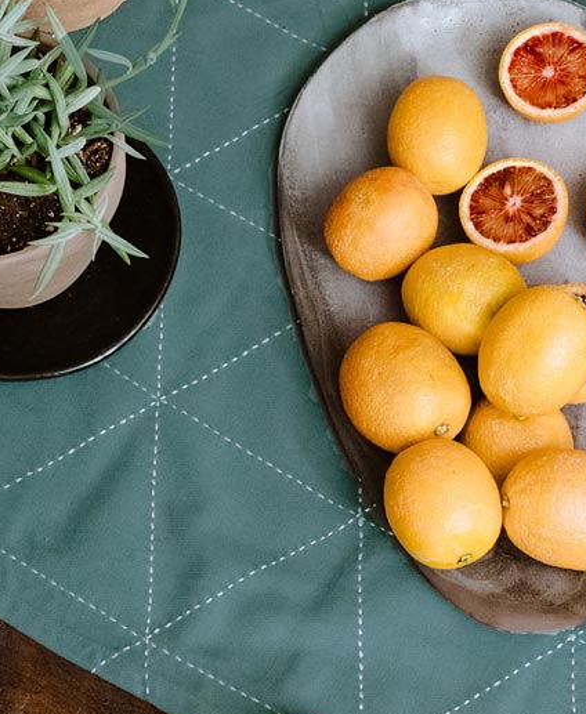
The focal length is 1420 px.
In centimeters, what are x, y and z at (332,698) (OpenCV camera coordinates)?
(2, 21, 87)

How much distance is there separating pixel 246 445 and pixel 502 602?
0.19m

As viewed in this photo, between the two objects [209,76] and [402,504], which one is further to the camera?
[209,76]

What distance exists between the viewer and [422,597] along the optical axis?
883 mm

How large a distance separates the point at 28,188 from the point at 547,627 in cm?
40

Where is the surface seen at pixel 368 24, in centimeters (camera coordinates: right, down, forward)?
(5, -24, 99)

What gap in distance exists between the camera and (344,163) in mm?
966

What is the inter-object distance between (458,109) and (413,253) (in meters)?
0.10

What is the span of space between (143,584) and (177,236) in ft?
0.76

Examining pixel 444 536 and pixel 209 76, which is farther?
pixel 209 76

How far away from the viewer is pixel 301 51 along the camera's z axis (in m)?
1.00

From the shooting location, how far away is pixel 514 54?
0.96 m

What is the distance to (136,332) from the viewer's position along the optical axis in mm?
936

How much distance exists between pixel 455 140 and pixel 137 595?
35 cm

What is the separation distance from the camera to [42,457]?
915 mm

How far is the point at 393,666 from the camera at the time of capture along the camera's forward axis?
0.87 meters

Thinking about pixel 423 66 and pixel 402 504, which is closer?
pixel 402 504

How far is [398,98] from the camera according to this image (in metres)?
0.97

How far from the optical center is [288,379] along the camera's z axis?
0.93 m

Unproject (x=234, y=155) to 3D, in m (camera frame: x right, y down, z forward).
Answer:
(-0.04, -0.14, 0.98)

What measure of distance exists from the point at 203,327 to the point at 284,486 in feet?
0.39
